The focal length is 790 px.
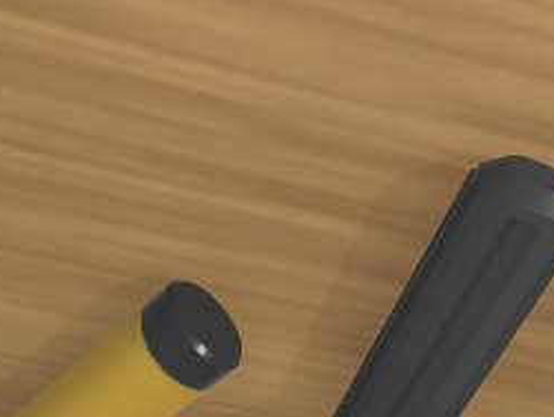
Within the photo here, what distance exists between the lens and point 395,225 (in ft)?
0.471

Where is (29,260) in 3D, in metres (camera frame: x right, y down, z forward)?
(-0.044, 0.009, 0.138)

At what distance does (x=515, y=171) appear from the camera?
0.417ft

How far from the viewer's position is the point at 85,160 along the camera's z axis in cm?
12.9

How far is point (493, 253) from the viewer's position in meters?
0.127

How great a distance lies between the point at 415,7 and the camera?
0.123 meters

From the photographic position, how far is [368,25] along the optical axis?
0.124 metres

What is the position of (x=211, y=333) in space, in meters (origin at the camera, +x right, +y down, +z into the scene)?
(-0.011, 0.022, 0.136)

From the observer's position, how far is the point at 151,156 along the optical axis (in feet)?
0.428

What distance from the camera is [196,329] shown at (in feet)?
0.433

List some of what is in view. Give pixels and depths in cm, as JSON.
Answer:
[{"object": "marker", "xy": [94, 413], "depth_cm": 13.6}, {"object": "screwdriver", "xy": [444, 336], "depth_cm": 13.5}]
